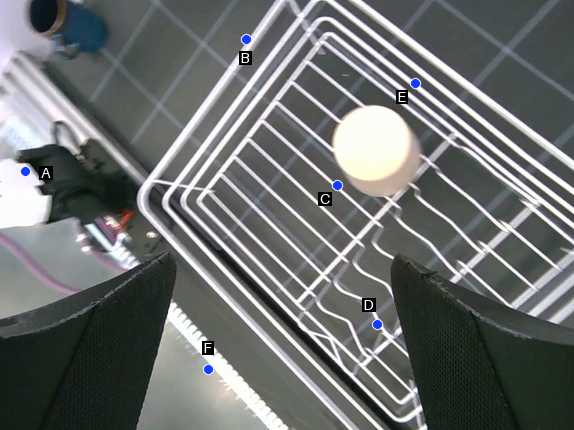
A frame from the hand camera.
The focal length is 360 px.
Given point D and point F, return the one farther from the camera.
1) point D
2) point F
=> 2
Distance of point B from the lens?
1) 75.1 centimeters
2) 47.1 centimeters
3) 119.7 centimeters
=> 2
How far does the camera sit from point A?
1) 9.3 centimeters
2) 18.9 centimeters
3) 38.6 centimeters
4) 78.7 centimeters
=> 3
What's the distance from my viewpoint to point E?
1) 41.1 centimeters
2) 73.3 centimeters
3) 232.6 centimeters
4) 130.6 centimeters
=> 1
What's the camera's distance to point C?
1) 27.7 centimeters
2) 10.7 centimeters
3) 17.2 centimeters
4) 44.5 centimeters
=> 4
